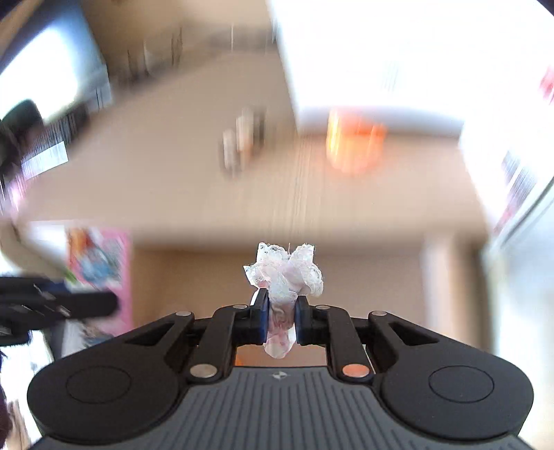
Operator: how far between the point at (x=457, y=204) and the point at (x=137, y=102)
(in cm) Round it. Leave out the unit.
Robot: 73
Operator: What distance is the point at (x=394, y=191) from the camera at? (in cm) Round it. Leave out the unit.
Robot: 25
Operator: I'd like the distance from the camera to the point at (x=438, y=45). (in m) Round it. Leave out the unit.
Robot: 0.17
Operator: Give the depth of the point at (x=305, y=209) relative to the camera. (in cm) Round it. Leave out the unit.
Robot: 26
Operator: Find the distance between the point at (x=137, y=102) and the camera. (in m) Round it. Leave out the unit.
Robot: 0.54
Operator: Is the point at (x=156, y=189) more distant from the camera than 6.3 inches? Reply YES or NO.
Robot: YES
